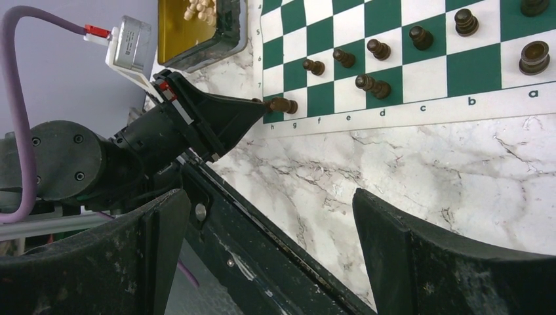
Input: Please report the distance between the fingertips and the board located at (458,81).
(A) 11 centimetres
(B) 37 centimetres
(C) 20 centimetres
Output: C
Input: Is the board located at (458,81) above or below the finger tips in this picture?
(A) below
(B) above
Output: B
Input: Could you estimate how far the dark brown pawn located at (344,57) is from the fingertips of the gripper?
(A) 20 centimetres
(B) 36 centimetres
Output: A
